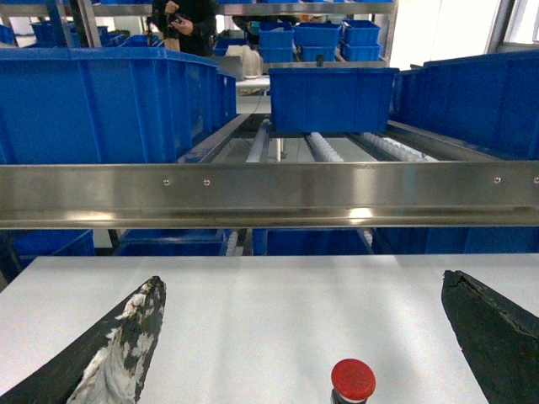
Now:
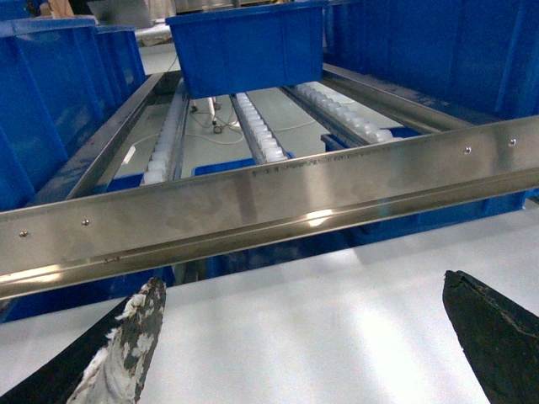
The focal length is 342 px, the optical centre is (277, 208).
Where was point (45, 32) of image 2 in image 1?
[196, 64]
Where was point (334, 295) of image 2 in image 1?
[373, 282]
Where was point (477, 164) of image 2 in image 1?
[505, 194]
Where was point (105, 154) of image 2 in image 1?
[216, 150]
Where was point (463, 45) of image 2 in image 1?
[505, 107]
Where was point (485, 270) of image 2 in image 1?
[509, 288]
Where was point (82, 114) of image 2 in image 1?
[200, 124]
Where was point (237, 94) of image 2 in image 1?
[312, 133]
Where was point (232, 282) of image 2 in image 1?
[291, 260]
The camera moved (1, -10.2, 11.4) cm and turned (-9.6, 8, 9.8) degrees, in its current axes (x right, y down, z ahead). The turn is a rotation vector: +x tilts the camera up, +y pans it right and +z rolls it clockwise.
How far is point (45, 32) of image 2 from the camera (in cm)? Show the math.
Match in image 1: (196, 64)
Lens distortion: small
With the camera's turn undone = (196, 64) rotated by (9.6, -8, -9.8) degrees = (101, 4)
Parallax in x = 101 - 45 = 56 px
Pixels from centre = 101 - 277 = -176 px
Depth = (focal length * move right - pixels from centre * move ahead) / parallax = (342 * 1 - (-176) * 11.4) / 56 = (342 - (-2006.4)) / 56 = 2348.4 / 56 = 41.9 cm
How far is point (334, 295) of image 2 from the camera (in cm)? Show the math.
Match in image 1: (373, 282)
Lens distortion: small
With the camera's turn undone = (373, 282) rotated by (9.6, -8, -9.8) degrees = (328, 210)
Parallax in y = 210 - 295 = -85 px
Pixels from centre = 210 - 208 = 2 px
Depth = (focal length * move down - pixels from centre * move ahead) / parallax = (342 * (-10.2) - 2 * 11.4) / (-85) = (-3488.4 - 22.8) / (-85) = -3511.2 / (-85) = 41.3 cm
